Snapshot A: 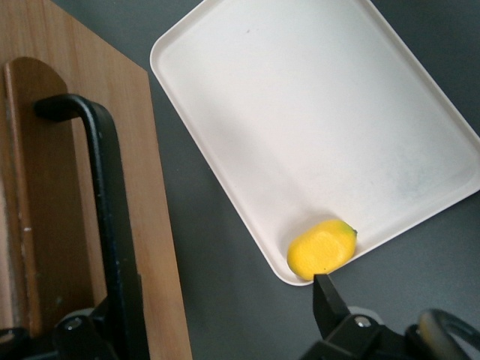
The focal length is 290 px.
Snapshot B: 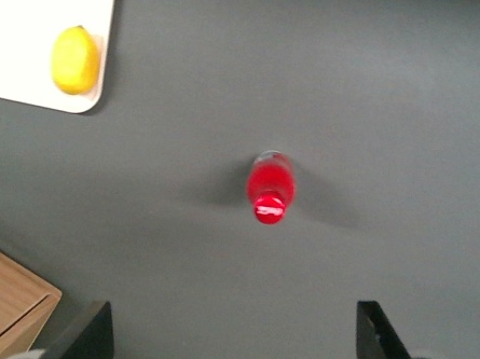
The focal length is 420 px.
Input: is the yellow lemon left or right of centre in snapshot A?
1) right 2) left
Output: 1
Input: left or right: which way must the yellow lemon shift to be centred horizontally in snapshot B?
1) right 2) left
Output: 1
